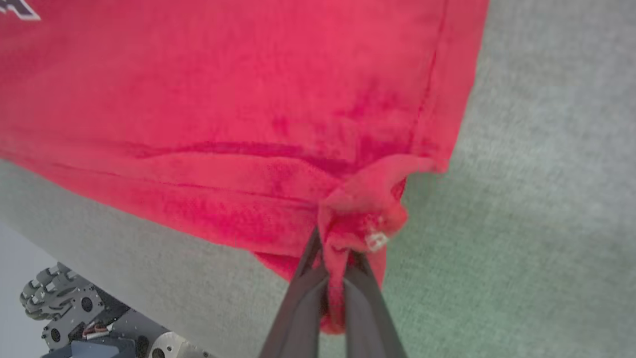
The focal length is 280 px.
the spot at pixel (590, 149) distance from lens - 4 inches
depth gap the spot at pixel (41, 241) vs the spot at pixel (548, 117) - 4 inches
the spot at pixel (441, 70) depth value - 4 inches
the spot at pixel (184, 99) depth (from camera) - 6 inches
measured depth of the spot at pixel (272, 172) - 5 inches
